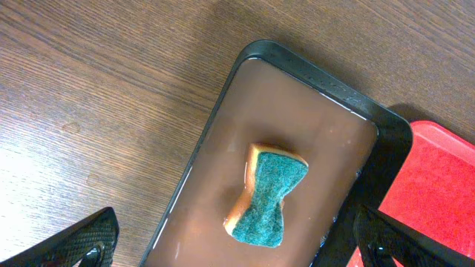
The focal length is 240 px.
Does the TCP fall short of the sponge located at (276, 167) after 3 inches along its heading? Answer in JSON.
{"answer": true}
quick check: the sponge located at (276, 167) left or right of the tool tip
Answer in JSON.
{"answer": "right"}
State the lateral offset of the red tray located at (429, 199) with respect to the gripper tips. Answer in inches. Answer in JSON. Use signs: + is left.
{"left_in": -9.2}
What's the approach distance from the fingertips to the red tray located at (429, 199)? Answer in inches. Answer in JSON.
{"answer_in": 6.1}
